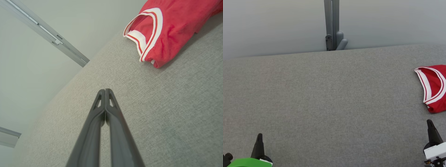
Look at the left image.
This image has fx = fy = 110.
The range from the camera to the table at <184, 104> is 0.15 meters.
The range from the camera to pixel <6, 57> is 0.56 meters.
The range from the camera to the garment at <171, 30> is 0.18 meters.
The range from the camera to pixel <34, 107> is 0.78 meters.
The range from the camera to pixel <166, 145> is 0.14 meters.
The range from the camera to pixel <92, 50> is 0.67 meters.
